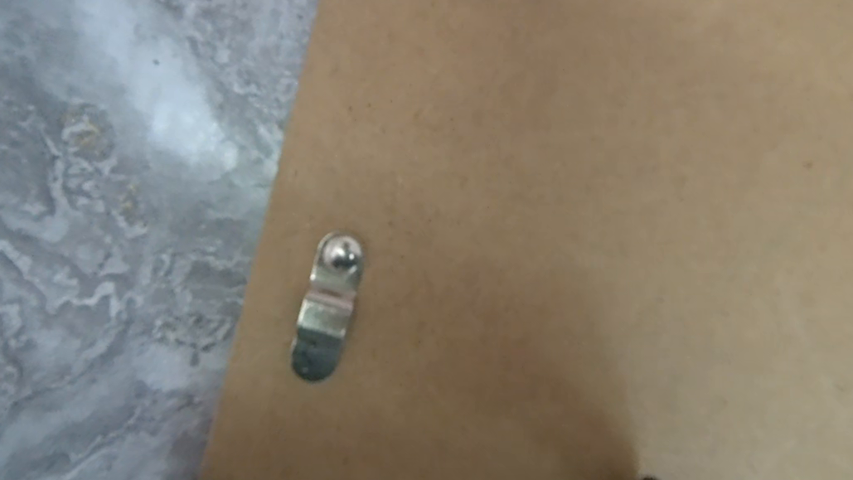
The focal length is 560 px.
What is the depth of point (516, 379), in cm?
9.4
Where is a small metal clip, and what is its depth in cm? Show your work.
Location: (338, 259)
Edges: (306, 380), (348, 234)
Size in the image = √((348 − 306)² + (380 − 234)²) = 152 px
Physical size ≈ 2.4 cm
Depth = focal length × physical size / size in the image = 560 × 2.4 / 152 = 8.8 cm
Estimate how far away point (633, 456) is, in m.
0.096
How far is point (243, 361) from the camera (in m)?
0.093
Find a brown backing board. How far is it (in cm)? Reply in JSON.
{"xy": [753, 135], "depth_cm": 8.8}
